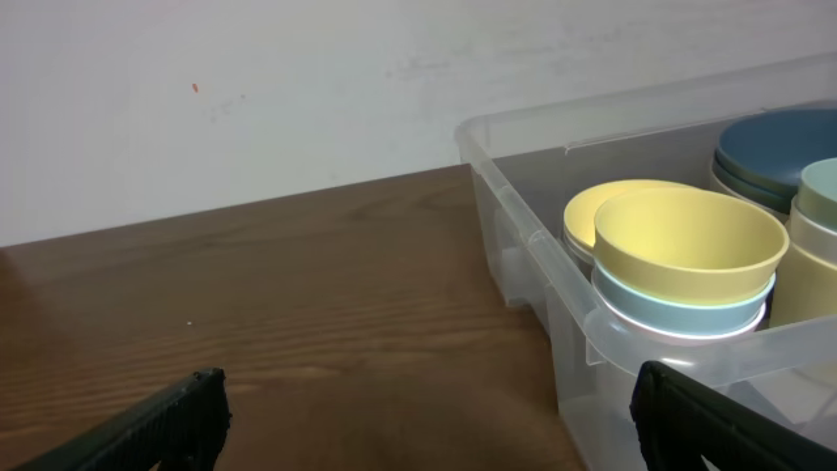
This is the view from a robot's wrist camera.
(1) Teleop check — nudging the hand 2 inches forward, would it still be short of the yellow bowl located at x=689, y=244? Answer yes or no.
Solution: Yes.
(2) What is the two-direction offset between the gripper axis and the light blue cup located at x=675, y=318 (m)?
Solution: 0.110 right, 0.039 down
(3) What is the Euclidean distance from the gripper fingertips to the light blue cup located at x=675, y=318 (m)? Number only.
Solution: 0.139
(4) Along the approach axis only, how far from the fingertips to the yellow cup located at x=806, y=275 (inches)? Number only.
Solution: 4.8
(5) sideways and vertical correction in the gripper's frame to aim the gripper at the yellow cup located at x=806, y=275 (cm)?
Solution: 20.5 right, 4.5 down
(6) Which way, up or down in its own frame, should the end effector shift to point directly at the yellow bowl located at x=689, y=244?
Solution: down
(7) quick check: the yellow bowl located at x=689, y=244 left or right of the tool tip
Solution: right
